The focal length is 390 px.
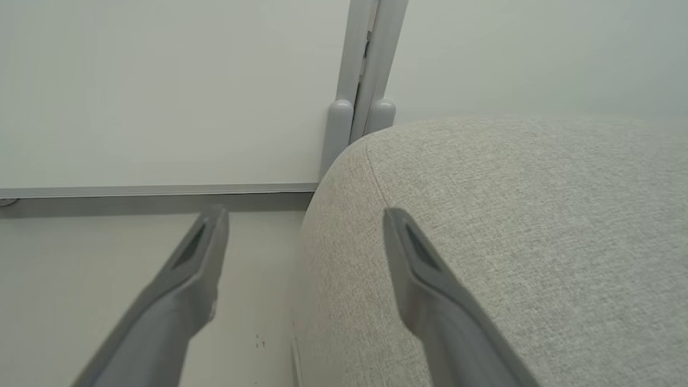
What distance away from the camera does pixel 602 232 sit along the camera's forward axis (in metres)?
0.22

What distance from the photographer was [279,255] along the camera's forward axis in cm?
62.6

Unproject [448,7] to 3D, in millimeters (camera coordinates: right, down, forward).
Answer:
(143, -256, 544)

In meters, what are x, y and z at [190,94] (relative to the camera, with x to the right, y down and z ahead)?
(-0.216, -0.140, 0.518)

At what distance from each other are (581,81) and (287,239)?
55.4 centimetres

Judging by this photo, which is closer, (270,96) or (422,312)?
(422,312)

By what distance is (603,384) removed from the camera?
16.4 centimetres

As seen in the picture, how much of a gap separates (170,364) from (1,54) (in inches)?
22.31

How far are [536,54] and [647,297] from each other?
0.53 meters

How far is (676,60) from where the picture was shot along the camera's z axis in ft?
2.30

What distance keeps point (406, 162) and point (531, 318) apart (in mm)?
136

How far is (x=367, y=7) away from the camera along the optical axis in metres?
0.52

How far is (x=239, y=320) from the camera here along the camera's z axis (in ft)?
1.72

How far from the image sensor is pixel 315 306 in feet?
0.98

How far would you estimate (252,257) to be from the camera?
0.61 metres

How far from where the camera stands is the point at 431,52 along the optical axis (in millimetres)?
580

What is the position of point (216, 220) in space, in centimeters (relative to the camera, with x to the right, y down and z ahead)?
(-3.3, 0.7, 9.8)

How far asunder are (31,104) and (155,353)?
57.8 cm

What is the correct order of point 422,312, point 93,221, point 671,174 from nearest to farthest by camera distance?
point 422,312 → point 671,174 → point 93,221

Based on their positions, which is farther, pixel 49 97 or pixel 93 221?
pixel 93 221

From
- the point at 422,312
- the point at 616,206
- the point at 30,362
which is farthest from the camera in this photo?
the point at 30,362

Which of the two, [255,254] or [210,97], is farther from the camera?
[255,254]
